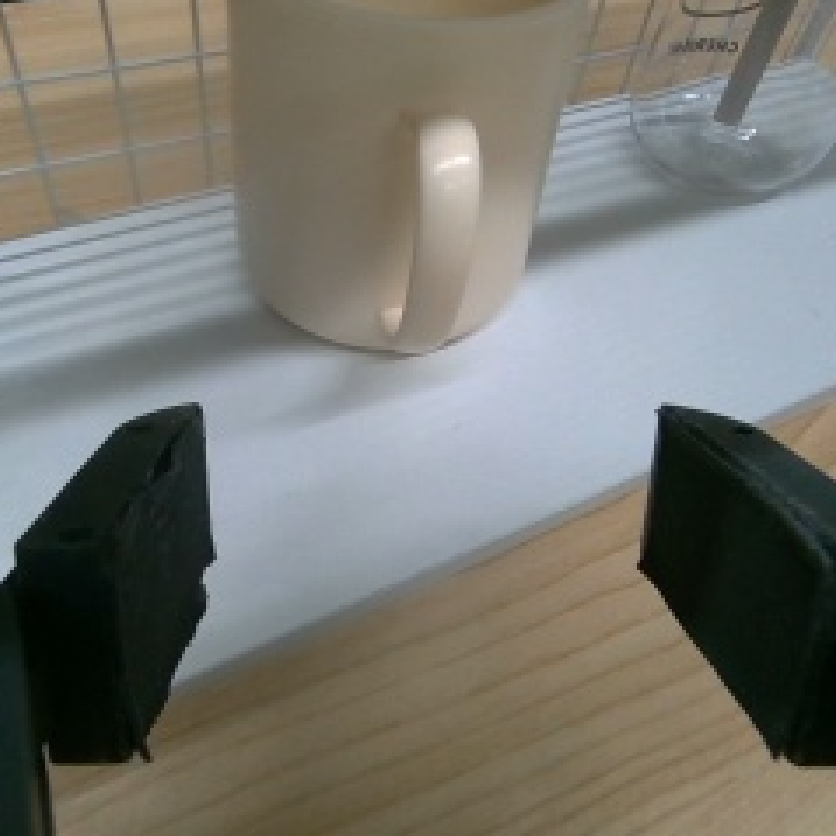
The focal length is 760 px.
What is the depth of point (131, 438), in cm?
9.1
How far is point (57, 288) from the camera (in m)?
0.221
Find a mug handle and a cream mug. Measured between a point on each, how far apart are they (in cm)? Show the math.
Mug handle: pixel (449, 190), depth ≈ 13.7 cm
Cream mug: pixel (397, 92), depth ≈ 15.0 cm
Gap in the image plane ≈ 2.5 cm
Depth gap = 15.0 - 13.7 = 1.3 cm
Straight-line distance = sqrt(gap in the image plane^2 + depth gap^2) = sqrt(2.5^2 + 1.3^2) = 2.8 cm
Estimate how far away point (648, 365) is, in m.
0.216
